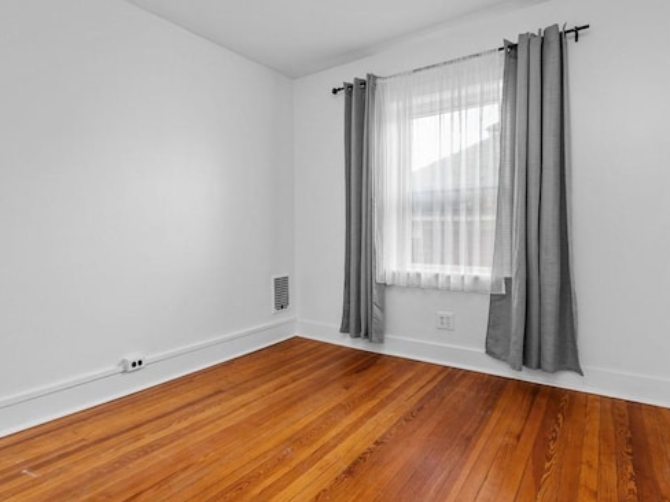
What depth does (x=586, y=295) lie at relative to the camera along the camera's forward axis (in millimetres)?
2689

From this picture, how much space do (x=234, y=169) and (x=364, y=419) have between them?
2121mm

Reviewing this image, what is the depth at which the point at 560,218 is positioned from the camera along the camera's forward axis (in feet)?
8.72

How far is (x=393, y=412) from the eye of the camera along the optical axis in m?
2.37

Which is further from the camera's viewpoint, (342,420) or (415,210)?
(415,210)

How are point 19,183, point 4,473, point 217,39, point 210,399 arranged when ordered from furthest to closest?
point 217,39 > point 210,399 > point 19,183 > point 4,473

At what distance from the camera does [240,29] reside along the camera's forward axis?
115 inches

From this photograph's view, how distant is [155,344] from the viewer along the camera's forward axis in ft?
8.92

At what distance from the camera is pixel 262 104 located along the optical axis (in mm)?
3594

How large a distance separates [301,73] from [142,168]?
188 cm

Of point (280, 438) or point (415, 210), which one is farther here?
point (415, 210)

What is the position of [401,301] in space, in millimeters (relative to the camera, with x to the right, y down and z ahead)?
(525, 399, 3418)

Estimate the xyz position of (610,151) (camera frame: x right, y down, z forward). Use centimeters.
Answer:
(162, -60, 258)

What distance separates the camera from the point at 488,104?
2.91 meters

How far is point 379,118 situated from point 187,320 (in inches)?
85.5

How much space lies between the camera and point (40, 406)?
2120mm

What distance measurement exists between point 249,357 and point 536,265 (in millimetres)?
2188

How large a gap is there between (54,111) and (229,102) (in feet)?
4.55

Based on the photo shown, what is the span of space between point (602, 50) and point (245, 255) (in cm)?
280

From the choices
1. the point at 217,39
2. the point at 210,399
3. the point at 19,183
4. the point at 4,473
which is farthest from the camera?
the point at 217,39

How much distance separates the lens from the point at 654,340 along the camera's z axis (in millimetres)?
2536

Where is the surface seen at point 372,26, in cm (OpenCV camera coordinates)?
(27, -162, 298)

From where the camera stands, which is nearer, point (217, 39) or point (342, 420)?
point (342, 420)
